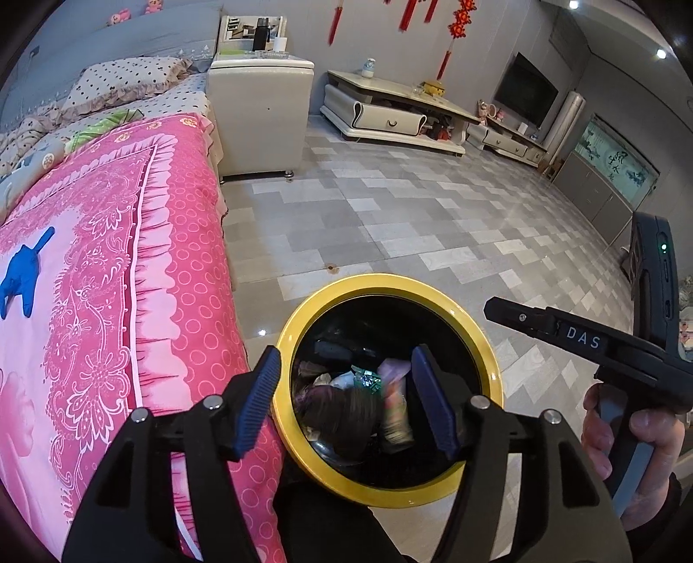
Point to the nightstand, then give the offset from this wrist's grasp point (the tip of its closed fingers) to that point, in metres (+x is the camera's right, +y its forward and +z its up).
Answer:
(260,116), offset (-0.372, 0.805, 0.736)

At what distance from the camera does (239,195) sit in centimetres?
109.5

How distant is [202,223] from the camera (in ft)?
0.937

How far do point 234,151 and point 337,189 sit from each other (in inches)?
21.30

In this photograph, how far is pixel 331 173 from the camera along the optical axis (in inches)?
54.38

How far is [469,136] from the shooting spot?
8.919 ft

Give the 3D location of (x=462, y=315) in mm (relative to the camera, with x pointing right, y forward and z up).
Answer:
(152, 329, -46)

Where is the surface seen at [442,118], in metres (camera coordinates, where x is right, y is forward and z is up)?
(0.863, 1.979, 1.481)

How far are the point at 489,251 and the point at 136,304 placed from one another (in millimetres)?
1465

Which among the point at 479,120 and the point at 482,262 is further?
the point at 479,120

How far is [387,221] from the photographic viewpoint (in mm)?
1205

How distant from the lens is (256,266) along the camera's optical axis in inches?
34.26

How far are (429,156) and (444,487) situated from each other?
2244 mm

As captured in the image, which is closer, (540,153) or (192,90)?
(192,90)

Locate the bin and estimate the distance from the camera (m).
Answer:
(473, 329), 0.320 m

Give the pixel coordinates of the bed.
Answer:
(108,269)

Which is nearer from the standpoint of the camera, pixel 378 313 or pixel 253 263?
pixel 378 313

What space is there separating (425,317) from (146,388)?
0.330 m

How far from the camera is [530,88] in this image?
7.625 feet

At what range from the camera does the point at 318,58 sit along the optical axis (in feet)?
5.312
